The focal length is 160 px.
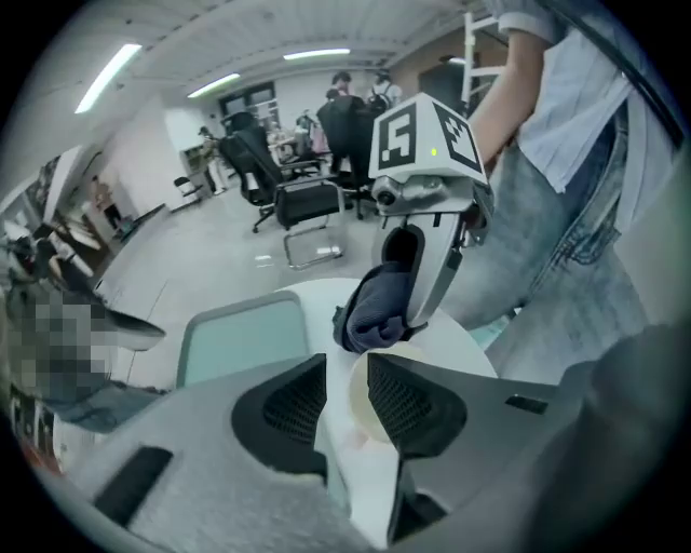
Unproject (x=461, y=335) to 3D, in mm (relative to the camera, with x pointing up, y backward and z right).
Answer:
(-88, -203, 170)

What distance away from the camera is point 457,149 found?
0.276 ft

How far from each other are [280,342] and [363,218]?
1584 mm

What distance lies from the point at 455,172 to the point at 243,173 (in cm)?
166.3

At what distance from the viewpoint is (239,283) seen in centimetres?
121.2

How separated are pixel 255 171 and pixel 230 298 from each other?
3.508ft

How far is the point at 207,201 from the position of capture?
258.0 cm

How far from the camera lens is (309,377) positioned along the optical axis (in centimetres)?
7.3

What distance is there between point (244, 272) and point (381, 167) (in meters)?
1.473

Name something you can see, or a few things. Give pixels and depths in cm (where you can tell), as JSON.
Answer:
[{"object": "cream mug", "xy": [371, 416]}, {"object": "dark blue cloth", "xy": [376, 308], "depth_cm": 12.8}]

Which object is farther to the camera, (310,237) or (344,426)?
(310,237)

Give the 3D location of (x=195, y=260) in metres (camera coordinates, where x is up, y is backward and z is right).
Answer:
(0.168, -1.444, -1.671)

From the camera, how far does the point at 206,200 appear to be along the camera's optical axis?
103.87 inches

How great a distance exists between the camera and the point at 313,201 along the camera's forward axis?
3.112ft

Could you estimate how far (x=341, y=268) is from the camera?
48.05 inches

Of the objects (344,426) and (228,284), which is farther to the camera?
(228,284)

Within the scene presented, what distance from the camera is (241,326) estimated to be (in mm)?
239

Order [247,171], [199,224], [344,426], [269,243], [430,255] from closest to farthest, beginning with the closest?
1. [430,255]
2. [344,426]
3. [247,171]
4. [269,243]
5. [199,224]
